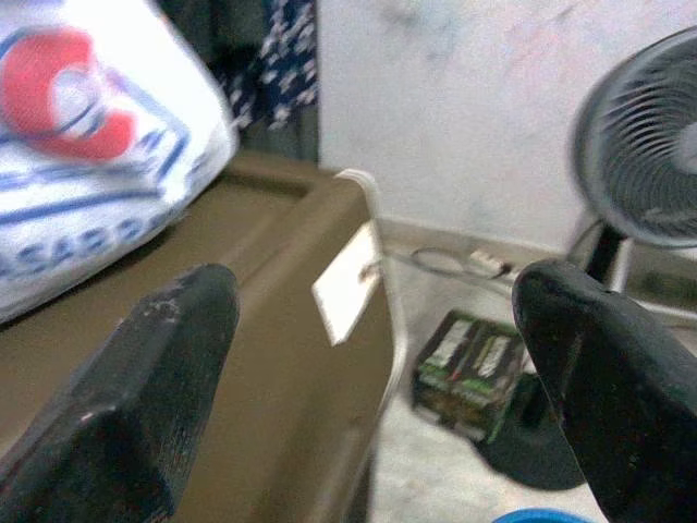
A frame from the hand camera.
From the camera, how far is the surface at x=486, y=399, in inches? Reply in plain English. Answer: The camera is 33.5 in from the surface at x=486, y=399.
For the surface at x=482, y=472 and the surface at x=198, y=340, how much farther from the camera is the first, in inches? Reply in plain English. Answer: 31.5 in farther.
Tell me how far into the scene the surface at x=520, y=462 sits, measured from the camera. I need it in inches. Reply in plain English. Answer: It's 34.7 in away.
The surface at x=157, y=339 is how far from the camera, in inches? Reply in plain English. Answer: Maybe 2.6 in.
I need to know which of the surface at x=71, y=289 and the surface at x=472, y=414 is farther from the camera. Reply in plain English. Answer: The surface at x=472, y=414 is the more distant one.
